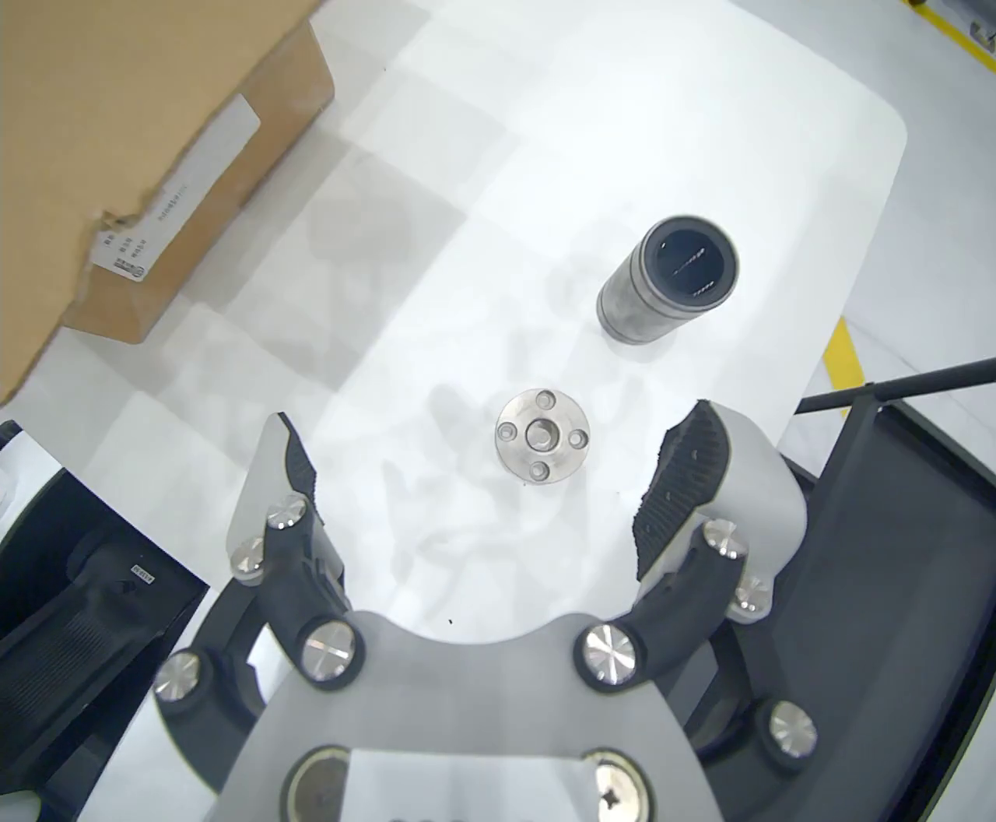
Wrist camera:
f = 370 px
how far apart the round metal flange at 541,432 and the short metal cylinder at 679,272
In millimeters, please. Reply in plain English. The estimated distance from the short metal cylinder at 679,272 to the round metal flange at 541,432 is 121mm.
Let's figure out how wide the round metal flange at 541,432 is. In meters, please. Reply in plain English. The true width of the round metal flange at 541,432 is 0.057m.
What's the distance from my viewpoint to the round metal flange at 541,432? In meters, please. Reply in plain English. The range from the camera to the round metal flange at 541,432 is 0.228m.
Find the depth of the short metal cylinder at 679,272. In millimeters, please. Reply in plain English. The estimated depth of the short metal cylinder at 679,272 from the camera is 203mm.
